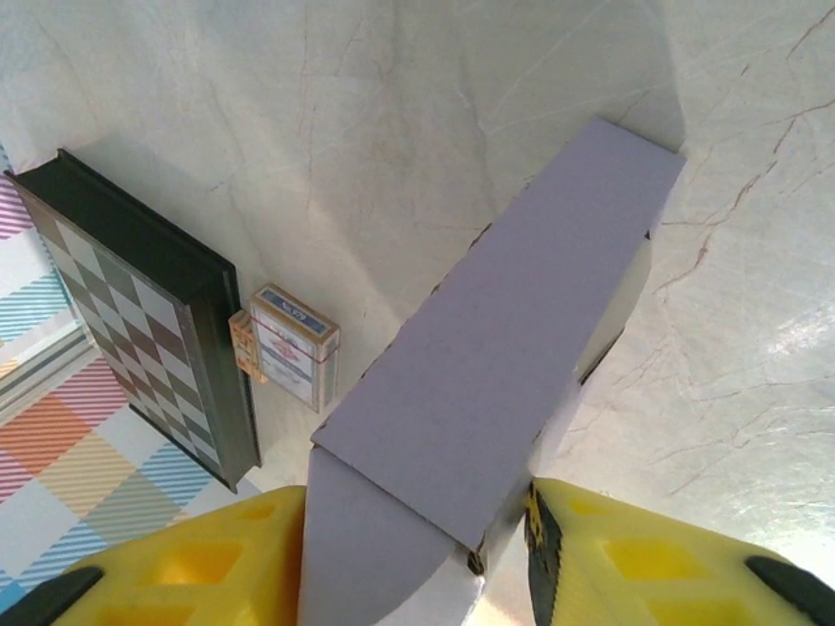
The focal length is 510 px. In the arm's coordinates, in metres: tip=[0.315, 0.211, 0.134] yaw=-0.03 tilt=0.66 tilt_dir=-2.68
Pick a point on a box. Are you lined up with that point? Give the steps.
Box: at (508, 326)
Going straight down, the gripper lands at: (630, 207)
Offset right in the image ≈ -0.002 m
Offset up in the image ≈ 0.019 m (measured parallel to the ground, though from here the point appears below the landing spot)
Image right, in the arm's axes = (cos(yaw), sin(yaw)) = (cos(-0.03), sin(-0.03)) = (1.000, -0.030)
Image up, in the arm's axes = (-sin(yaw), cos(yaw)) = (0.030, 1.000)
Move = offset right × image right + offset up × image up = -0.002 × (1.000, -0.030) + 0.019 × (0.030, 1.000) = (-0.001, 0.019) m
Goal = tip + move = (0.315, 0.211) + (-0.001, 0.019) = (0.314, 0.230) m
Length of the move = √((-0.001)² + 0.019²) = 0.019 m
Lined up (within 0.02 m)? 0.019 < 0.02, so yes
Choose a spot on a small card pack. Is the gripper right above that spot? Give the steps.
Small card pack: at (290, 344)
Going straight down, the gripper lands at: (630, 207)
Offset right in the image ≈ -0.169 m
Offset up in the image ≈ -0.146 m
Image right, in the arm's axes = (cos(yaw), sin(yaw)) = (cos(-0.03), sin(-0.03)) = (1.000, -0.030)
Image up, in the arm's axes = (-sin(yaw), cos(yaw)) = (0.030, 1.000)
Move = offset right × image right + offset up × image up = -0.169 × (1.000, -0.030) + (-0.146) × (0.030, 1.000) = (-0.173, -0.141) m
Goal = tip + move = (0.315, 0.211) + (-0.173, -0.141) = (0.142, 0.070) m
Length of the move = √((-0.173)² + (-0.141)²) = 0.223 m
Lined up (within 0.02 m)? 0.223 ≥ 0.02, so no
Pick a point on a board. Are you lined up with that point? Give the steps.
Board: at (131, 313)
Going straight down, the gripper lands at: (630, 207)
Offset right in the image ≈ -0.325 m
Offset up in the image ≈ -0.178 m
Image right, in the arm's axes = (cos(yaw), sin(yaw)) = (cos(-0.03), sin(-0.03)) = (1.000, -0.030)
Image up, in the arm's axes = (-sin(yaw), cos(yaw)) = (0.030, 1.000)
Move = offset right × image right + offset up × image up = -0.325 × (1.000, -0.030) + (-0.178) × (0.030, 1.000) = (-0.330, -0.168) m
Goal = tip + move = (0.315, 0.211) + (-0.330, -0.168) = (-0.015, 0.043) m
Length of the move = √((-0.330)² + (-0.168)²) = 0.370 m
Lined up (within 0.02 m)? 0.370 ≥ 0.02, so no
